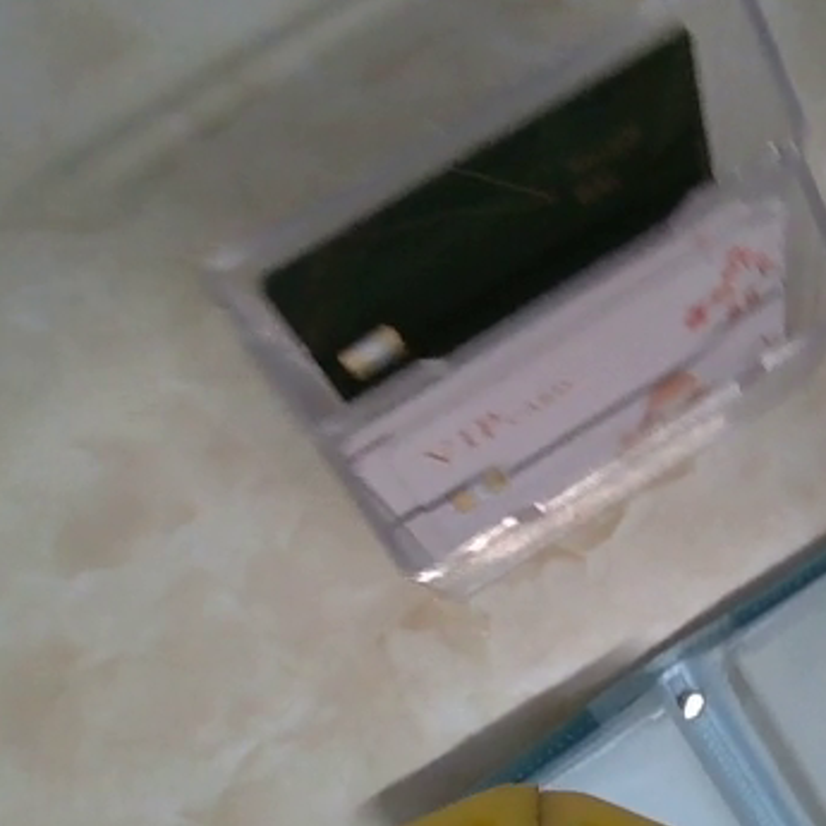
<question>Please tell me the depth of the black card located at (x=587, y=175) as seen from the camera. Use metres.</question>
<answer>0.172 m, roughly.</answer>
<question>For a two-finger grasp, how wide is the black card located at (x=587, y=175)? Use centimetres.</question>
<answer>2.9 cm</answer>
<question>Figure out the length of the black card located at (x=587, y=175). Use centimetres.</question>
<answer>I'd say 8.3 cm.</answer>
